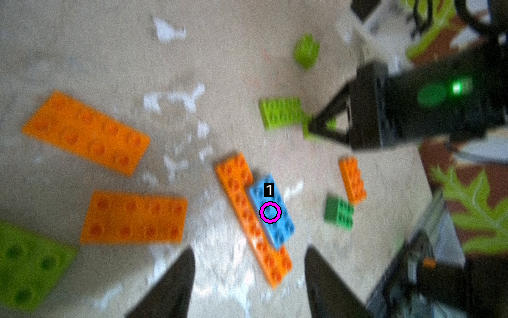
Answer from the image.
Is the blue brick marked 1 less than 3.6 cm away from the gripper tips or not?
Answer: no
